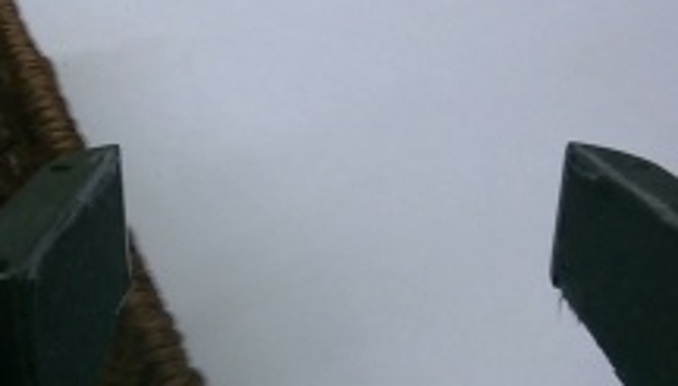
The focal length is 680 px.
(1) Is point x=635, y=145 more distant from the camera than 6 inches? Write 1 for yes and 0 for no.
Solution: 1
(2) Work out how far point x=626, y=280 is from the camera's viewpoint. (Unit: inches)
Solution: I'd say 3.5 inches.
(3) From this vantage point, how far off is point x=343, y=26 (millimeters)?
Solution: It's about 360 millimeters away.
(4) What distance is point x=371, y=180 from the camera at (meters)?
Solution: Estimated at 0.300 meters.
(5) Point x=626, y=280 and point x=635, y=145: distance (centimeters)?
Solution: The distance is about 27.3 centimeters.
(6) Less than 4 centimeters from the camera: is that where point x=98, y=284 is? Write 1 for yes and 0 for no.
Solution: 0
